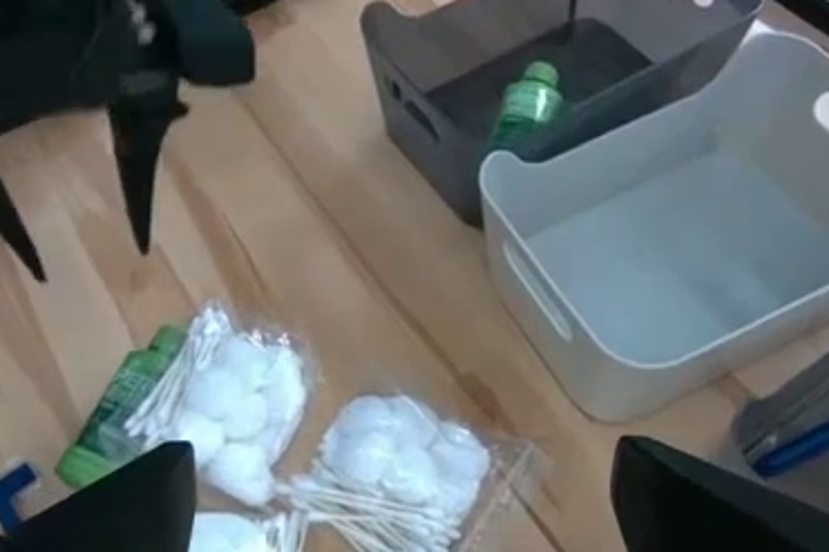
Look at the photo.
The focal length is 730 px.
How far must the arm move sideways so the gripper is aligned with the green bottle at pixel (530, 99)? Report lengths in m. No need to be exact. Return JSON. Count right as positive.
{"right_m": 0.10}

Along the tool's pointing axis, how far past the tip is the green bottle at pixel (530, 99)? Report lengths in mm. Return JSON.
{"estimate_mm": 370}

